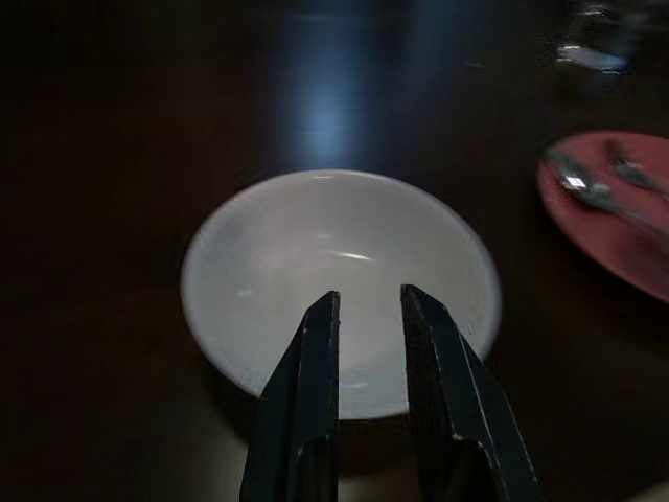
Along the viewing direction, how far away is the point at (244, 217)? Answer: 24 centimetres
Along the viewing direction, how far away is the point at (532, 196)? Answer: 33 centimetres
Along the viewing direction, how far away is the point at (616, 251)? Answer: 30 centimetres
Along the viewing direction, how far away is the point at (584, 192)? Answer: 33 centimetres
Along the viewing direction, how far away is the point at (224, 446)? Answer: 19 centimetres
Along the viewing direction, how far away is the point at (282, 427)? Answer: 7 centimetres
